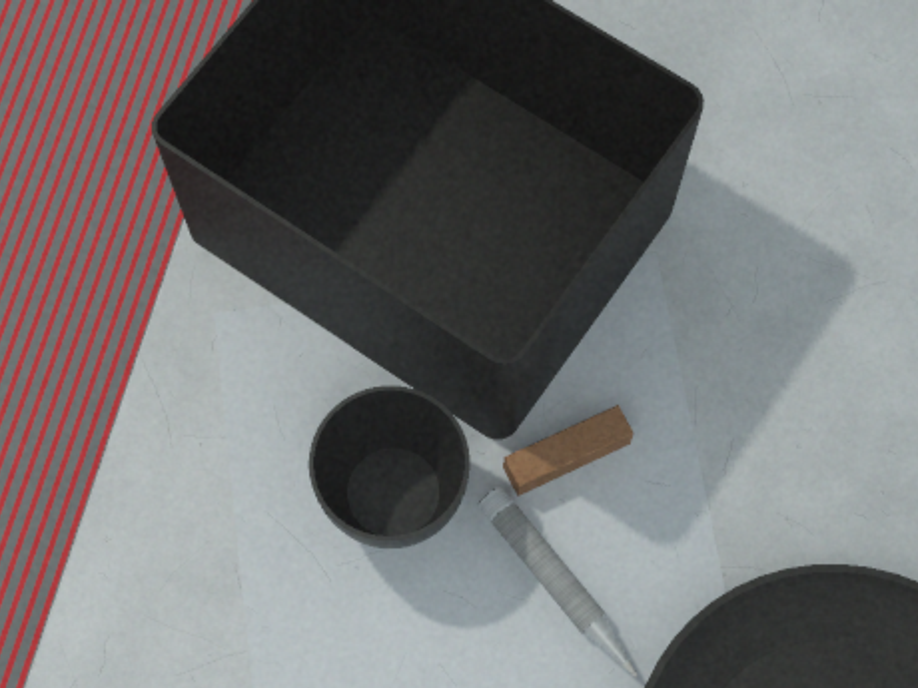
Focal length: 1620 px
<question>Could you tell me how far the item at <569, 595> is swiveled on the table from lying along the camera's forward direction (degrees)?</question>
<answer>39</answer>
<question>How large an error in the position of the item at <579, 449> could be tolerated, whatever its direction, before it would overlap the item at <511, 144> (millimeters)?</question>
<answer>16</answer>
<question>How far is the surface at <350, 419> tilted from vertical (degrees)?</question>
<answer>8</answer>
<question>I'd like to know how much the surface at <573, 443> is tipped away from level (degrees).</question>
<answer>0</answer>
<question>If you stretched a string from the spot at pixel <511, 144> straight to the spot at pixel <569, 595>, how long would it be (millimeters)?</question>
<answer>302</answer>
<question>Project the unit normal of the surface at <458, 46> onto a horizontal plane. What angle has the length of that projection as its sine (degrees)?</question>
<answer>90</answer>
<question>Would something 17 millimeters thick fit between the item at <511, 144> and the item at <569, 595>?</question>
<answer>yes</answer>
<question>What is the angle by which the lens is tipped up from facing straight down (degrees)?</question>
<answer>20</answer>
